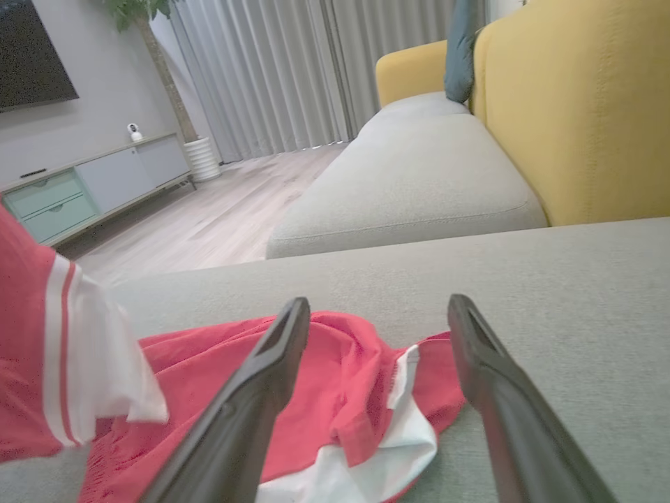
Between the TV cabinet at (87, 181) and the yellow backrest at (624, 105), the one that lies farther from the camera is the TV cabinet.
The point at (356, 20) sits 334 centimetres from the camera.
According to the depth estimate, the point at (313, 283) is 41 centimetres from the camera.
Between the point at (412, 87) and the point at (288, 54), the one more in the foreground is the point at (412, 87).
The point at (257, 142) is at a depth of 412 centimetres.
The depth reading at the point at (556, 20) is 54 centimetres.
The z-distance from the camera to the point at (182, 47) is 383 centimetres.
